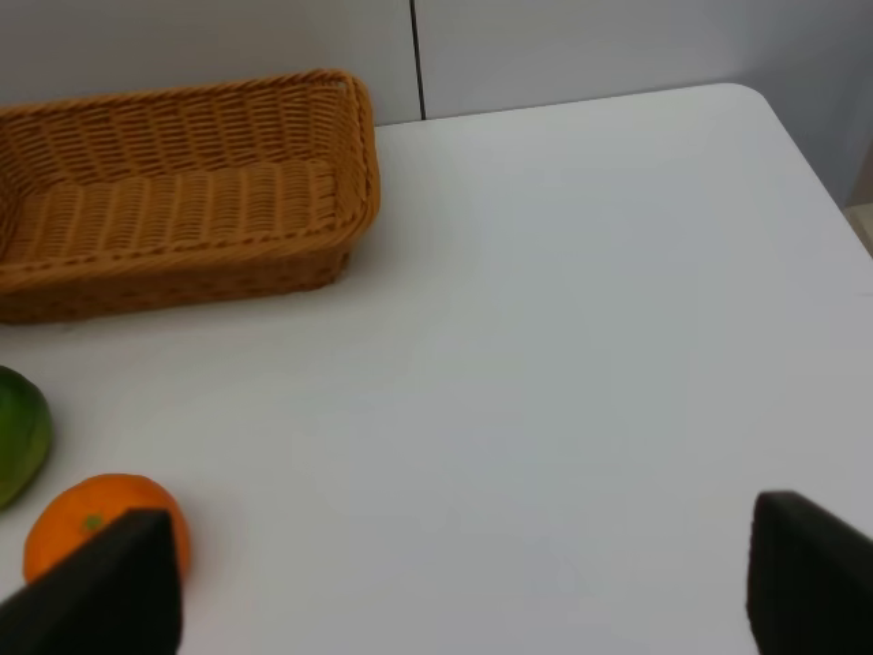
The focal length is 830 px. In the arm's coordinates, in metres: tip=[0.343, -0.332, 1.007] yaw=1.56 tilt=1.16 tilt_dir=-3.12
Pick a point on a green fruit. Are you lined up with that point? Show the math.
Green fruit: pixel (25, 419)
Spot straight below the gripper: below the image
Offset right in the image ~ -0.224 m
Offset up in the image ~ 0.208 m
Image right, in the arm's axes = (cos(yaw), sin(yaw)) = (cos(1.56), sin(1.56)) = (0.011, 1.000)
Image up, in the arm's axes = (-sin(yaw), cos(yaw)) = (-1.000, 0.011)
Move = offset right * image right + offset up * image up = -0.224 * (0.011, 1.000) + 0.208 * (-1.000, 0.011) = (-0.210, -0.222) m
Goal = tip + move = (0.343, -0.332) + (-0.210, -0.222) = (0.133, -0.554) m
Length of the move = sqrt((-0.210)**2 + (-0.222)**2) = 0.306 m
Lined up (within 0.02 m)? 0.306 >= 0.02, so no
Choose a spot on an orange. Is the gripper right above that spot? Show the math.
Orange: pixel (89, 505)
Spot straight below the gripper: below the image
Offset right in the image ~ -0.168 m
Offset up in the image ~ 0.143 m
Image right, in the arm's axes = (cos(yaw), sin(yaw)) = (cos(1.56), sin(1.56)) = (0.011, 1.000)
Image up, in the arm's axes = (-sin(yaw), cos(yaw)) = (-1.000, 0.011)
Move = offset right * image right + offset up * image up = -0.168 * (0.011, 1.000) + 0.143 * (-1.000, 0.011) = (-0.145, -0.166) m
Goal = tip + move = (0.343, -0.332) + (-0.145, -0.166) = (0.198, -0.498) m
Length of the move = sqrt((-0.145)**2 + (-0.166)**2) = 0.220 m
Lined up (within 0.02 m)? 0.220 >= 0.02, so no
